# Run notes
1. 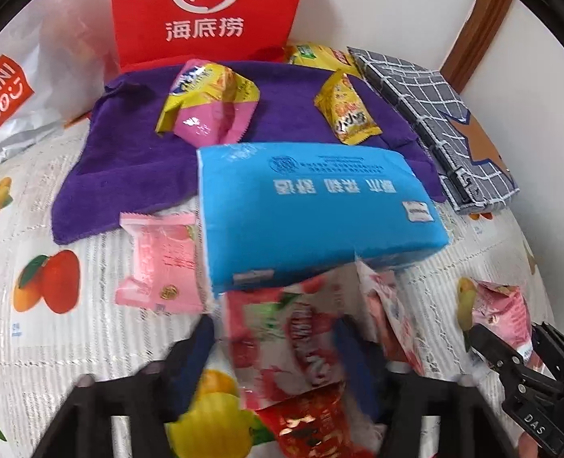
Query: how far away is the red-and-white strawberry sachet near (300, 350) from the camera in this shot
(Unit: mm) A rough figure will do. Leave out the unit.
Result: 94
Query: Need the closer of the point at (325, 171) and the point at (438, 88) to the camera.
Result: point at (325, 171)
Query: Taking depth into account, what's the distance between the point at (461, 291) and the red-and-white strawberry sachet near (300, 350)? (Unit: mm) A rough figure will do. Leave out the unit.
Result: 192
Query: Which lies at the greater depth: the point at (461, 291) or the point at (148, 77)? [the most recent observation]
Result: point at (148, 77)
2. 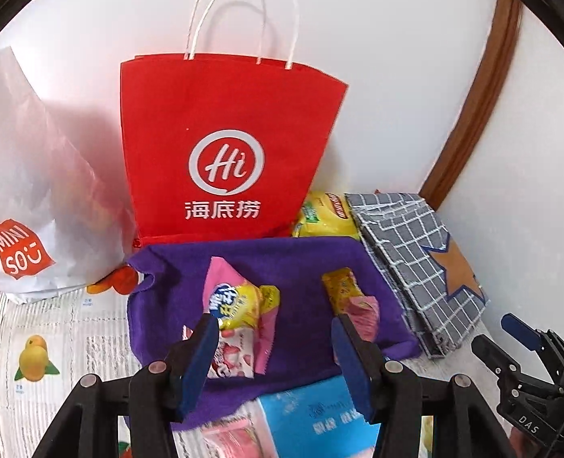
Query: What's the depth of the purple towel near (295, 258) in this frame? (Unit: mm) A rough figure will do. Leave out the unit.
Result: 378
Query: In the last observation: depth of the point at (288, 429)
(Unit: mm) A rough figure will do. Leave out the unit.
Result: 157
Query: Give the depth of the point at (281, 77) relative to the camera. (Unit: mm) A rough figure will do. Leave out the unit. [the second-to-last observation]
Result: 296
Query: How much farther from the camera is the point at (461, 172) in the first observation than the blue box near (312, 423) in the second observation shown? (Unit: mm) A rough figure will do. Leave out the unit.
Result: 65
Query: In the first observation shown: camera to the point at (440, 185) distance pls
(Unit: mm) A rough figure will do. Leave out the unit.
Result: 242
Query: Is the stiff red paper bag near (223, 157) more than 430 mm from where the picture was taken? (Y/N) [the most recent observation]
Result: N
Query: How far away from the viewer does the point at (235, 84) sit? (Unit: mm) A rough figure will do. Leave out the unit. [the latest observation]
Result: 202
